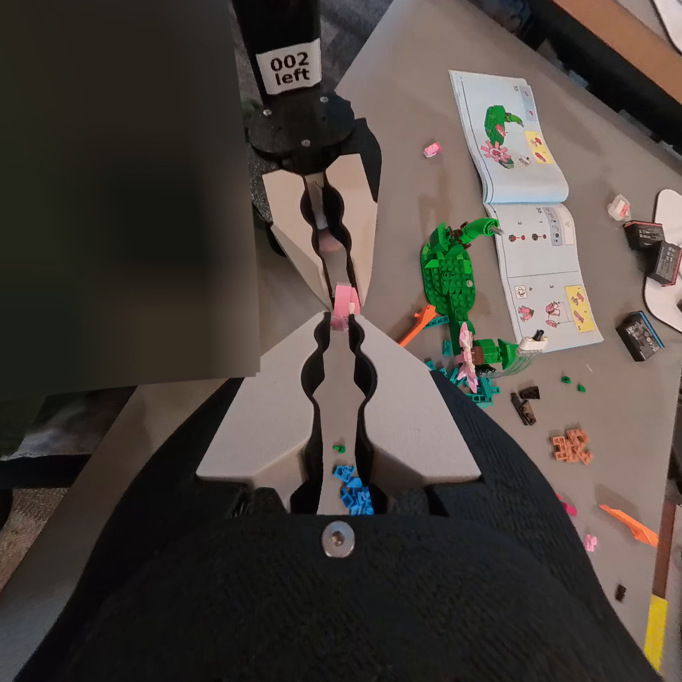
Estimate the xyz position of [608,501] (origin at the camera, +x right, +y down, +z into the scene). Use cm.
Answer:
(30.6, 18.3, 32.7)

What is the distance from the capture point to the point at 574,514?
0.31 meters

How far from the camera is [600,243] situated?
394 millimetres

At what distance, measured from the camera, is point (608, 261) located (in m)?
0.39

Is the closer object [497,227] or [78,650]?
[78,650]

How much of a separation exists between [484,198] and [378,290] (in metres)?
0.19

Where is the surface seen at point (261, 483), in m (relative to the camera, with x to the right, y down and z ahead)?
(-0.018, 0.032, 0.064)

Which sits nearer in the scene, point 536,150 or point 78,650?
point 78,650

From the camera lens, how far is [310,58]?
0.18 m

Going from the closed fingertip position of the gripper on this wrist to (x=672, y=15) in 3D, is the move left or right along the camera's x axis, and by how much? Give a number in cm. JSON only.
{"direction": "right", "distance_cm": 44.5}

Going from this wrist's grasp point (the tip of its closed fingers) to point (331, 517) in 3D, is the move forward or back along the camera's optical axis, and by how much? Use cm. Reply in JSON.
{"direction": "back", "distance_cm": 10.0}

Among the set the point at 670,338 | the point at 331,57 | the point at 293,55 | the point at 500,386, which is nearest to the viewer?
the point at 293,55

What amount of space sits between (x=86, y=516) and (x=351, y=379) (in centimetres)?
23.3

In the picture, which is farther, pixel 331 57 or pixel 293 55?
pixel 331 57

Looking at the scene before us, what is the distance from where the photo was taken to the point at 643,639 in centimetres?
30.8

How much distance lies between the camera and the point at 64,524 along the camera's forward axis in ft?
0.70

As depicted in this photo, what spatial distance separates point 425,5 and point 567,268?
406 millimetres

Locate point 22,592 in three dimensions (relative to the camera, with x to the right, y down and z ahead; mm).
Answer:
(-223, 176, 201)

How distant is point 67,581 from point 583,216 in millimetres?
663

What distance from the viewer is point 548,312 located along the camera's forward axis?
0.35 m

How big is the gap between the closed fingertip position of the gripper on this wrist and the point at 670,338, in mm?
514

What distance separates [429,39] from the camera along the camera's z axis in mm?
383

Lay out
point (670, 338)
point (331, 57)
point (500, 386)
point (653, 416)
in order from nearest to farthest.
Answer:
point (500, 386) → point (653, 416) → point (670, 338) → point (331, 57)

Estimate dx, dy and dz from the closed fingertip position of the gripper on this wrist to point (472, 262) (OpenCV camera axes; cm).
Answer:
(15.6, -8.0, 18.6)

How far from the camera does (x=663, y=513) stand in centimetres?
34.3

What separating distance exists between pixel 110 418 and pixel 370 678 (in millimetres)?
400

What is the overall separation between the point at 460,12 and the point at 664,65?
28.7 cm
